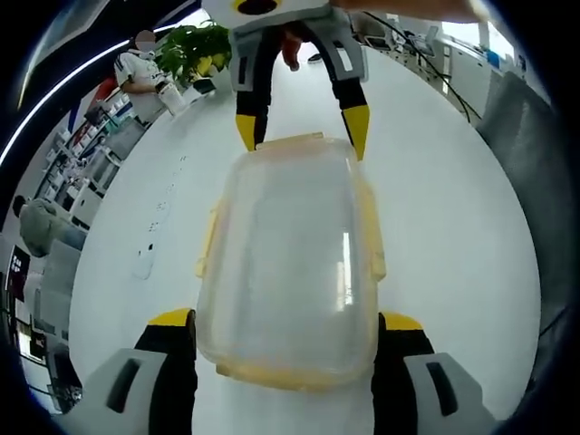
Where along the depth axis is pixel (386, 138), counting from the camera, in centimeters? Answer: About 22.5 centimeters
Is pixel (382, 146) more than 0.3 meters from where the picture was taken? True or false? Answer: False
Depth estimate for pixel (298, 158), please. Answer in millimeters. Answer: About 173 millimeters
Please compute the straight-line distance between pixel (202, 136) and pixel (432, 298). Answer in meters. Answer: About 0.502 meters
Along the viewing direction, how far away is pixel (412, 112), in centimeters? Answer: About 24.0 centimeters
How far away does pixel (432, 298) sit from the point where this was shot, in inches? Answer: About 4.9 inches
